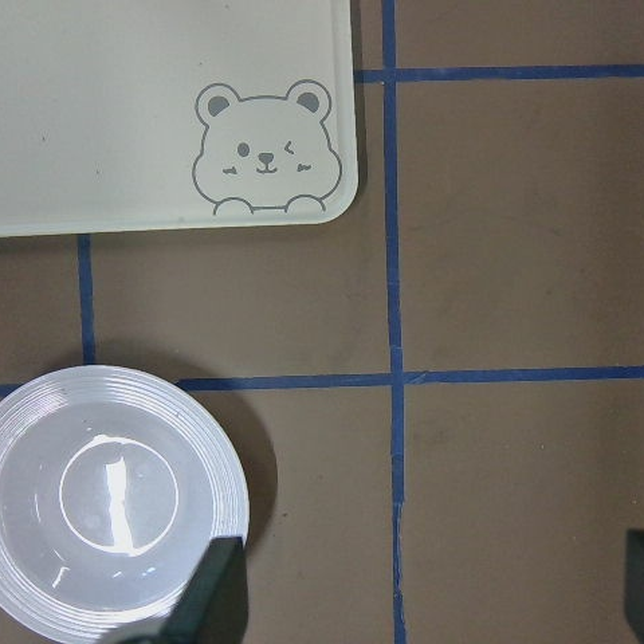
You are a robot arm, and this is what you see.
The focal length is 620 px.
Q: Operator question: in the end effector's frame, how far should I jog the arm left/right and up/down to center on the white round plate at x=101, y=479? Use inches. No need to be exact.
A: Left 10 in, then down 4 in
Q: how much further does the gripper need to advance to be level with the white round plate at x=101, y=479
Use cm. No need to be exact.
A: Approximately 33 cm
